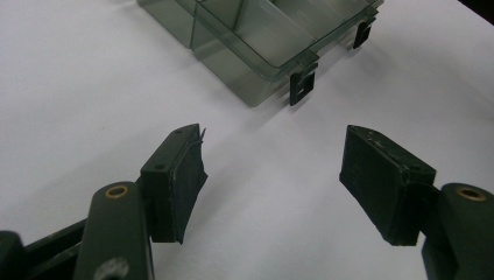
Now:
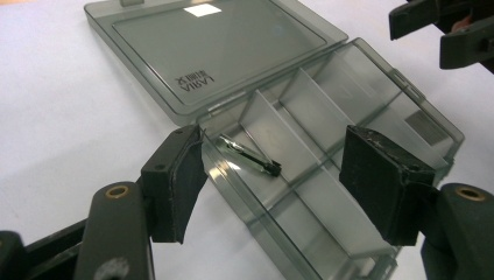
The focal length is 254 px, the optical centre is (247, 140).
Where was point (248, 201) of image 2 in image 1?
[182, 0]
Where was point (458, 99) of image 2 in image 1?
out of view
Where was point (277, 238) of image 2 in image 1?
[209, 25]
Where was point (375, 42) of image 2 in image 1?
out of view
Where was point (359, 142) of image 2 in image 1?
on the gripper
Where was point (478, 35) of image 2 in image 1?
out of view
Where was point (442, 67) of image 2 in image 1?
out of view
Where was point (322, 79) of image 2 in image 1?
out of view
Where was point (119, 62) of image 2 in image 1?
out of view
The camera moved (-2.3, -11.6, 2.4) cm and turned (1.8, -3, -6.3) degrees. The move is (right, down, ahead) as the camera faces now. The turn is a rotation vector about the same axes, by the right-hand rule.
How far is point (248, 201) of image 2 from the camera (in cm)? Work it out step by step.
Same point in image 1: (182, 0)
Lens distortion: small
Corrected for the turn = (182, 0) rotated by (-1.8, 3, 6.3) degrees = (212, 6)
Shift in y = 6 - 201 = -195 px
Pixels from centre = 6 - 140 = -134 px
Depth = (focal length × move down - pixels from centre × move ahead) / shift = (254 × (-11.6) - (-134) × 2.4) / (-195) = (-2946.4 - (-321.6)) / (-195) = -2624.8 / (-195) = 13.5 cm
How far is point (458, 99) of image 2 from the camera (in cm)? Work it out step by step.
Same point in image 1: out of view, so can't triangulate
Estimated depth ≈ 32.4 cm
